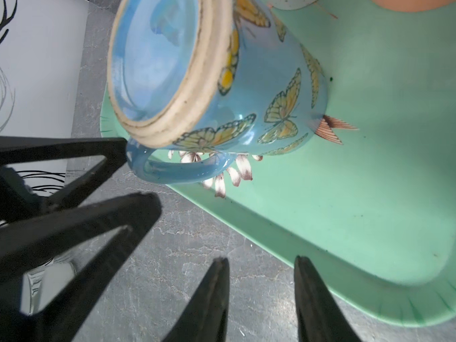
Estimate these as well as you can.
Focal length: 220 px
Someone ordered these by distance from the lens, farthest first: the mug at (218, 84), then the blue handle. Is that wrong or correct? Wrong.
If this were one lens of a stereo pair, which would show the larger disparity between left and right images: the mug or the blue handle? The mug.
